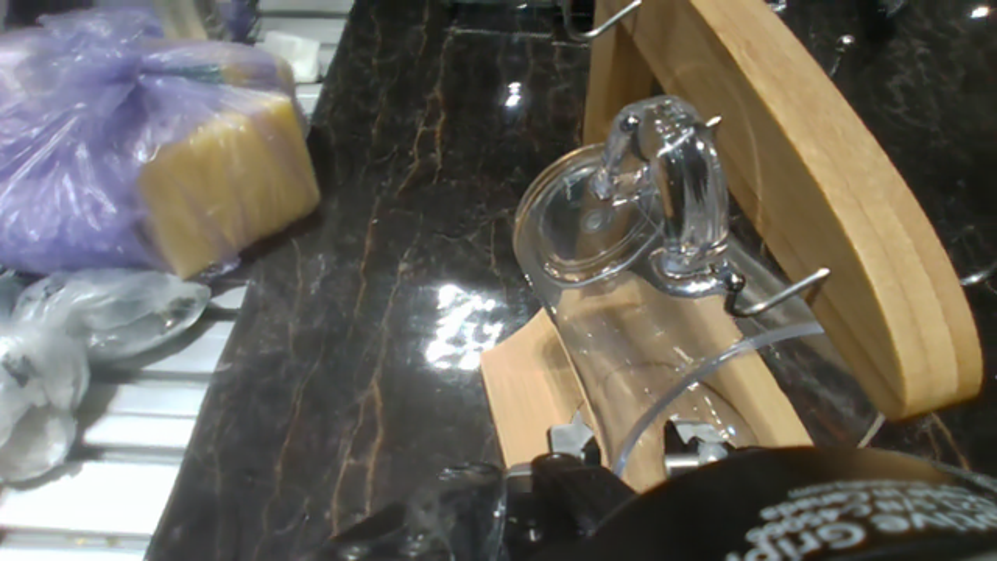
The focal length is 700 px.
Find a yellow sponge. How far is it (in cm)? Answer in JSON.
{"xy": [172, 155], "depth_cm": 36.4}
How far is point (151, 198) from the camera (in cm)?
36.0
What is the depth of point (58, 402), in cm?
35.7
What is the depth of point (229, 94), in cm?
40.6
